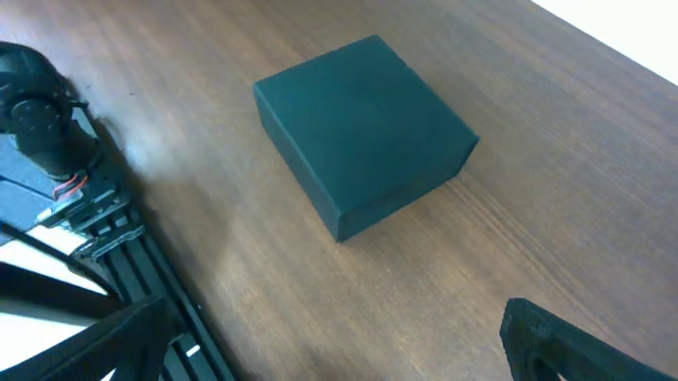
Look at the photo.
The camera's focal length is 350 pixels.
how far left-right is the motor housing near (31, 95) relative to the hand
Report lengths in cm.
left by 28.7
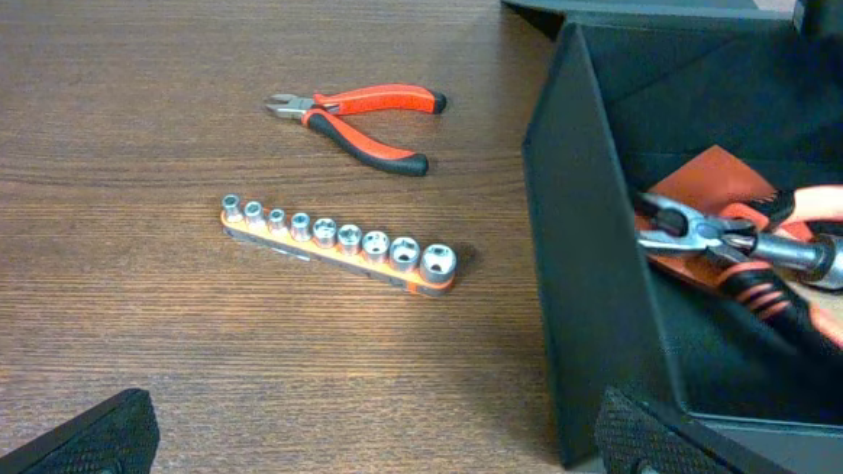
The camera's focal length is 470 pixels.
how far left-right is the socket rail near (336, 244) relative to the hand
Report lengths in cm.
left by 2.1
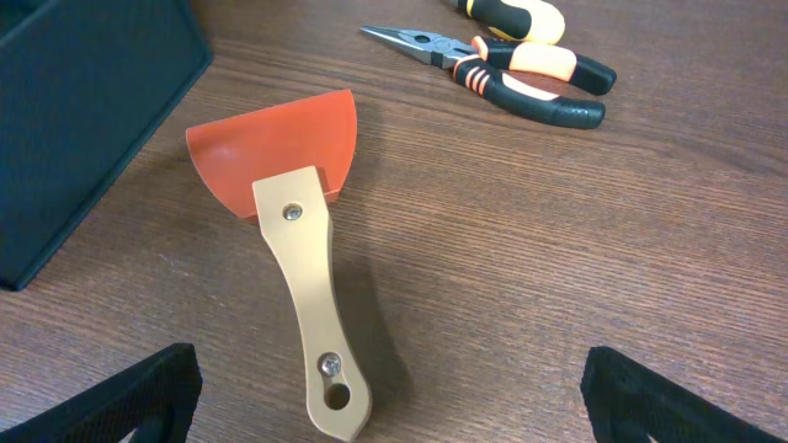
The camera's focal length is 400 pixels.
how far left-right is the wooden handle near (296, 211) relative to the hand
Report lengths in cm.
left by 4.8
